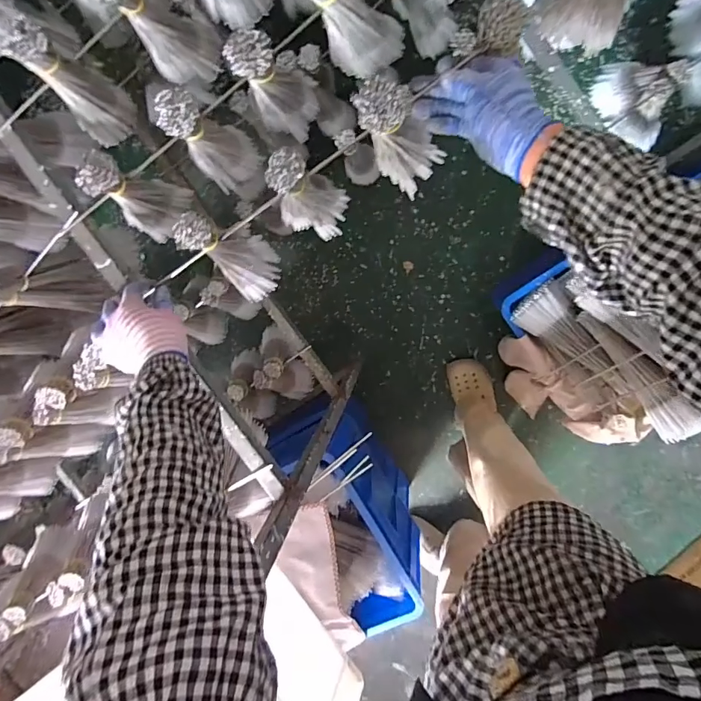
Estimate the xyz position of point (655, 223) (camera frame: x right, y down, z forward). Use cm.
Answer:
(21.9, -9.2, 30.8)

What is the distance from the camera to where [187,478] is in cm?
37.2

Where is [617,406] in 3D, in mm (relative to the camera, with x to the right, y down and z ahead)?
(572, 118, 942)

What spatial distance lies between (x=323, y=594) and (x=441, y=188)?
98.1 centimetres

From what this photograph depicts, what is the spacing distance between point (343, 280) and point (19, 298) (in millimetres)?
778

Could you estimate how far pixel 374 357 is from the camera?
4.234ft

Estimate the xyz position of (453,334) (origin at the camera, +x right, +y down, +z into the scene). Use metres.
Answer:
(0.289, -0.049, 1.226)

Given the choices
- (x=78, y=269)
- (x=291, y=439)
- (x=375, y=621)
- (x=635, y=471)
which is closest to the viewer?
(x=78, y=269)

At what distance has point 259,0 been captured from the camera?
0.529 meters

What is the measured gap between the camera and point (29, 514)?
4.956 ft

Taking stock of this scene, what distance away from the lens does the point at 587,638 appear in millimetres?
455

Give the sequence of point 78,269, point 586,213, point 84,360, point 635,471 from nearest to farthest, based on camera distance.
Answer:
point 586,213 < point 84,360 < point 78,269 < point 635,471

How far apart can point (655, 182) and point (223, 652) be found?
1.408 ft

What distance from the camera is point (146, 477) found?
362 mm

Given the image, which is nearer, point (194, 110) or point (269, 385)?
point (194, 110)

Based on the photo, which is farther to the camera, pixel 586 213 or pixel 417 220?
pixel 417 220

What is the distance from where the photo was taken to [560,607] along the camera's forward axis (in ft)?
1.728

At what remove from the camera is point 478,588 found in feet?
1.917

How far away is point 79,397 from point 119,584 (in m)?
0.426

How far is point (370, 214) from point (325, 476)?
68.5cm

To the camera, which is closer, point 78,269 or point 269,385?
point 78,269

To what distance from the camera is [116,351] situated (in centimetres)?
50.7

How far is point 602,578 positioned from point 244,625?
0.420 meters
